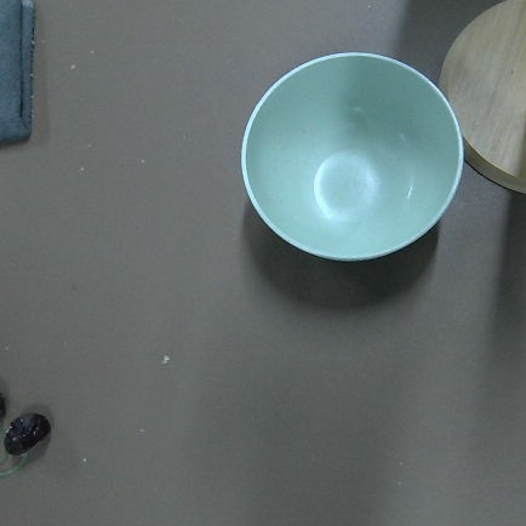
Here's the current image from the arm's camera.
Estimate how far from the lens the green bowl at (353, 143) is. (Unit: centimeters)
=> 38.6 cm
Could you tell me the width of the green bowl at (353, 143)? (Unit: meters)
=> 0.133 m
